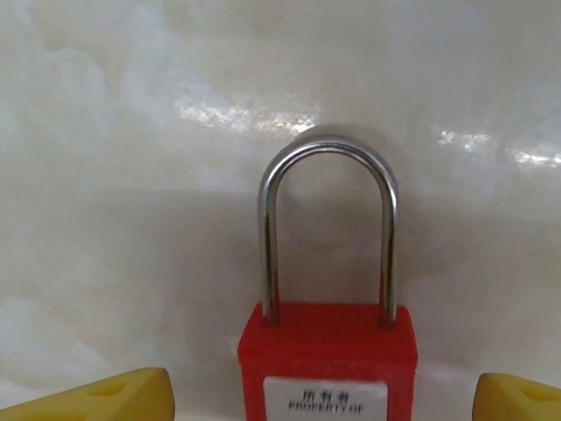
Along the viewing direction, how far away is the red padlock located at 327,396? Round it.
About 9 centimetres
